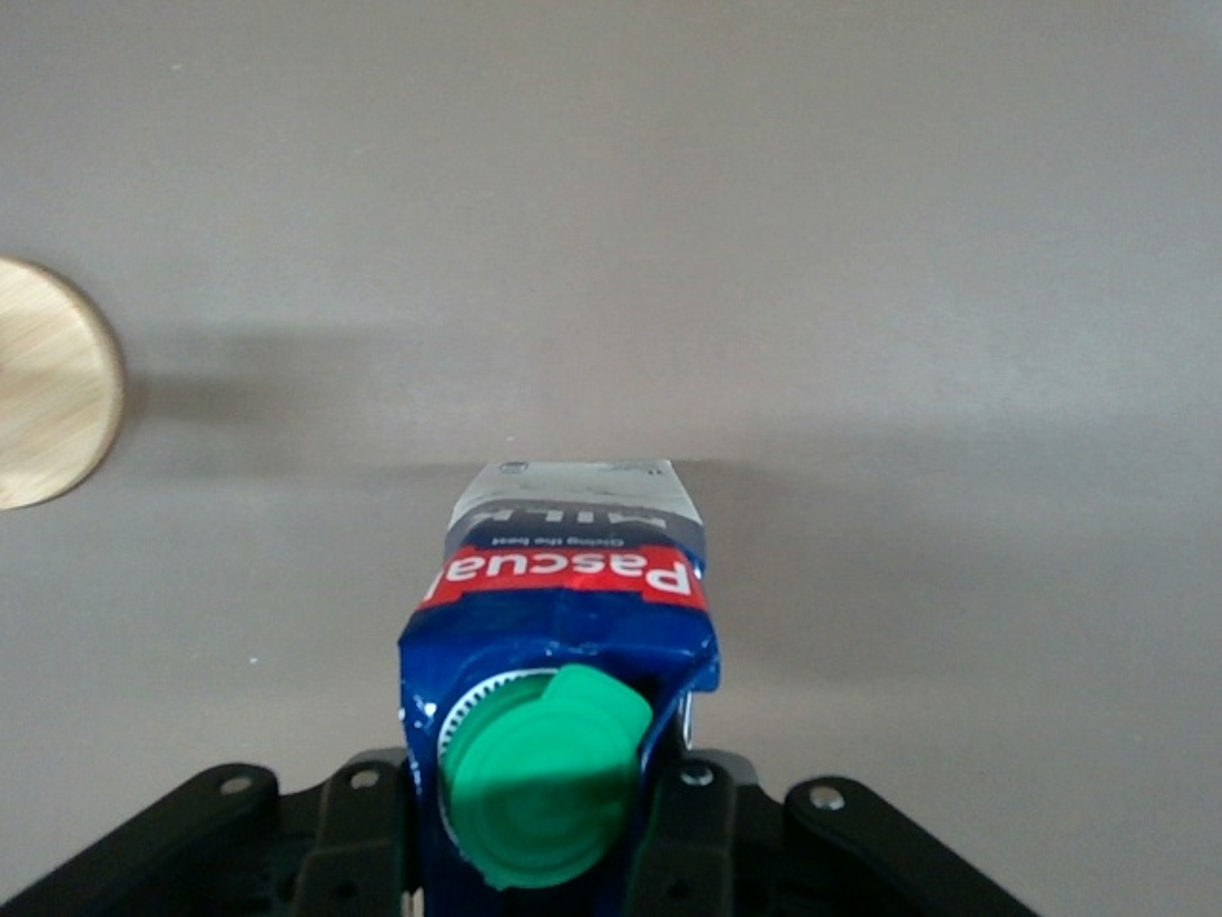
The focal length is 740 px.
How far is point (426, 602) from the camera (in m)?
0.13
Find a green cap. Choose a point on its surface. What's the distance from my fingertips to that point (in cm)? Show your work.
Where the fingertips would meet: at (570, 746), depth ≈ 16.4 cm
Green cap: at (541, 765), depth ≈ 11.0 cm
Forward = object depth − fingertip depth = 11.0 − 16.4 = -5.4 cm
Right of the fingertips ≈ -0.1 cm
Down from the fingertips ≈ -1.8 cm
Straight-line distance = √(forward² + right² + down²) = √((-5.4)² + (-0.1)² + (-1.8)²) = 5.7 cm
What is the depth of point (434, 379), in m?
0.37
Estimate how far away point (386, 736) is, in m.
0.39
